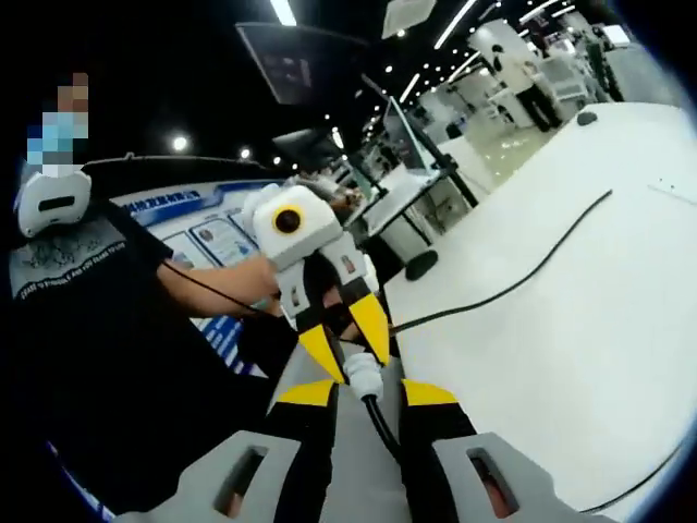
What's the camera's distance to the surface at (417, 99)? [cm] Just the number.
420.8

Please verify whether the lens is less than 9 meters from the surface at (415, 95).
Yes

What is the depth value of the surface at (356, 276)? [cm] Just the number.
17.5

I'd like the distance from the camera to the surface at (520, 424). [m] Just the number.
0.154

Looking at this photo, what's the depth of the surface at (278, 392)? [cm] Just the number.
28.2

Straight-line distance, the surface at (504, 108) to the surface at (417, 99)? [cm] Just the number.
233.3

